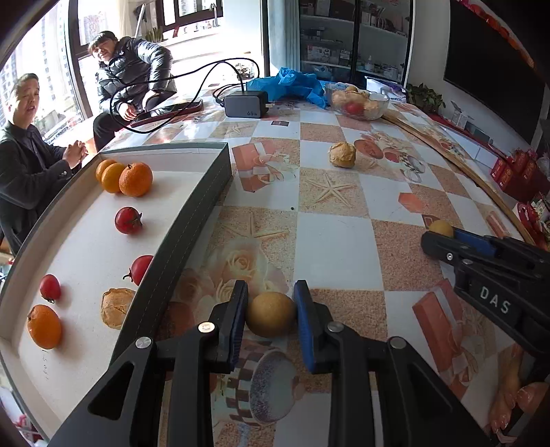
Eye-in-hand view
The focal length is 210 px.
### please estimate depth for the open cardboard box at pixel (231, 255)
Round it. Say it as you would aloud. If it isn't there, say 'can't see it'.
can't see it

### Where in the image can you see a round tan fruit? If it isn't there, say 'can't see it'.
(270, 318)

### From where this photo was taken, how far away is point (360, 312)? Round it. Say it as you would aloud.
twelve centimetres

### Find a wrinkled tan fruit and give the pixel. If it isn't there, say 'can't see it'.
(116, 307)

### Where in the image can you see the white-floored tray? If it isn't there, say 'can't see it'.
(192, 220)

